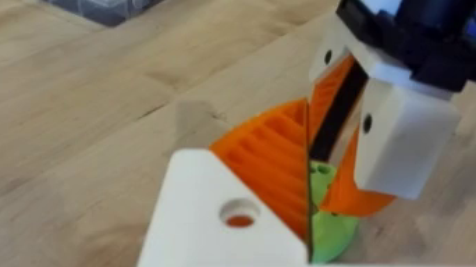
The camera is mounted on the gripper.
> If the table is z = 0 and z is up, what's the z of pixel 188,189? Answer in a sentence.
It's 209 mm up.
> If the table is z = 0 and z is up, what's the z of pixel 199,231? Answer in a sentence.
It's 210 mm up.
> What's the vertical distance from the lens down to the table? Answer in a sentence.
The camera is at 280 mm.
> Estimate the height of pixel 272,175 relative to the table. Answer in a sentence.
It's 205 mm up.
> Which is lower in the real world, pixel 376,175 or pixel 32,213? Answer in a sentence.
It's pixel 32,213.
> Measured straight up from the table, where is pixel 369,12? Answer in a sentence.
Its height is 174 mm.
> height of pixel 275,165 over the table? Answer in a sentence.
Its height is 204 mm.
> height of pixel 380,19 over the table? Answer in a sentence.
It's 176 mm up.
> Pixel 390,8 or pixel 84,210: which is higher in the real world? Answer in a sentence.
Pixel 390,8 is higher.
